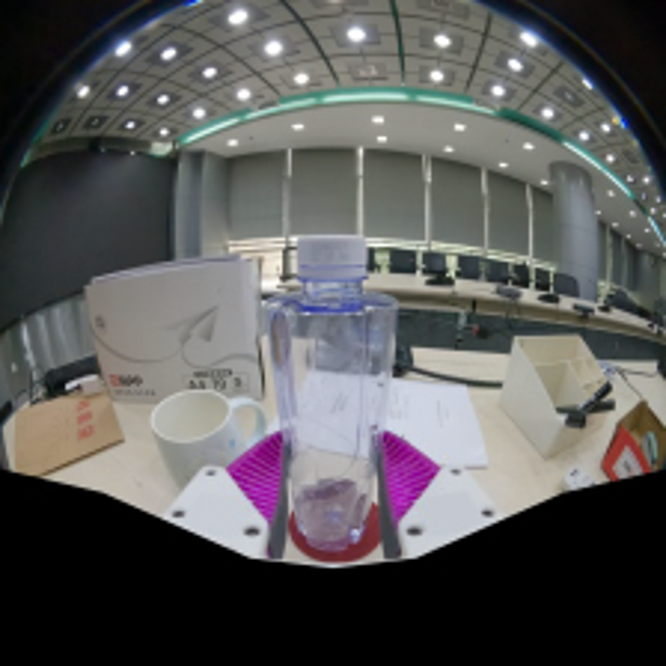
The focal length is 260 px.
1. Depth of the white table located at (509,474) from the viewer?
About 0.22 m.
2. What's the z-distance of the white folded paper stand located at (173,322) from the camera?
About 0.32 m.
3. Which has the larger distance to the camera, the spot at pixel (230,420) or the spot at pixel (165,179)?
The spot at pixel (165,179).
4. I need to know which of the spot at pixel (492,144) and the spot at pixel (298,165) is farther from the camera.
The spot at pixel (298,165).
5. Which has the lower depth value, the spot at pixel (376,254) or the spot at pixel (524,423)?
The spot at pixel (524,423).
